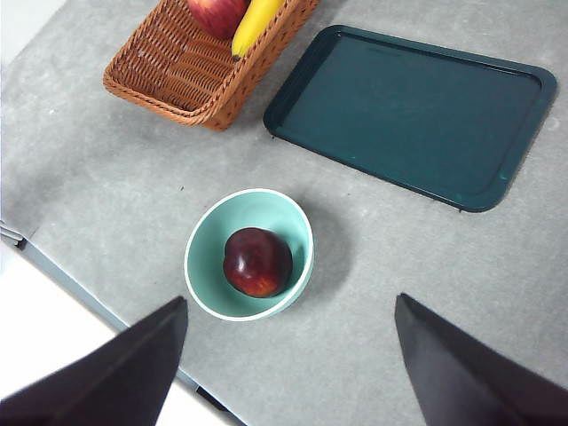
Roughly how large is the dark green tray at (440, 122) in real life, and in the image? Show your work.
Actual size ≈ 26.6 cm
Edge pixels: (300, 60), (527, 148)
Size in pixels = √((527 − 300)² + (148 − 60)²) = 243 px
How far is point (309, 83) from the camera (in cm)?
46.9
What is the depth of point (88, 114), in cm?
57.5
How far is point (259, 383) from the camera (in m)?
0.351
